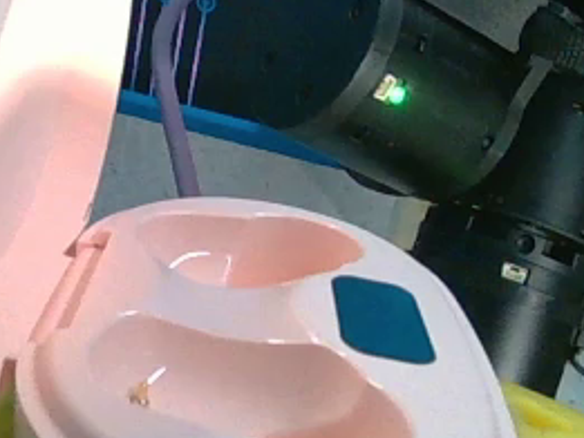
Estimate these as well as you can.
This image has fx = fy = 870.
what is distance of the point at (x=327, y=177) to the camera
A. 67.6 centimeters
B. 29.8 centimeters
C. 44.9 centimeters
A
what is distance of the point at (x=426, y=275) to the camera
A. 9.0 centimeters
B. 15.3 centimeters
A
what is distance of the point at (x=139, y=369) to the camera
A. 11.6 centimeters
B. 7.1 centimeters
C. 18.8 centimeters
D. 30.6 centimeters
B
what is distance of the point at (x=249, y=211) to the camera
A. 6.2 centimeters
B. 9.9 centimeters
B
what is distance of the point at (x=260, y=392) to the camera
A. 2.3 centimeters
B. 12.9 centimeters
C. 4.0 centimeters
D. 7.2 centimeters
D
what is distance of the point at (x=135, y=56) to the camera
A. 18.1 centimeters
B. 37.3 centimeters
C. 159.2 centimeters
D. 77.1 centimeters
D
